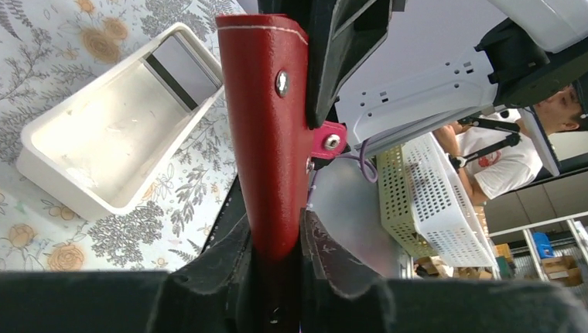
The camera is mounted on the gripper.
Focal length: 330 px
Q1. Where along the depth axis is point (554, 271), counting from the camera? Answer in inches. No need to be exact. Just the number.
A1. 132

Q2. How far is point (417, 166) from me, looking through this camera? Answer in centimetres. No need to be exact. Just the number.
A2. 85

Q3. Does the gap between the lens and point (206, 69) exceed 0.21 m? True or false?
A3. true

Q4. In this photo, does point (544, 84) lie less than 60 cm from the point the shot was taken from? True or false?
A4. true

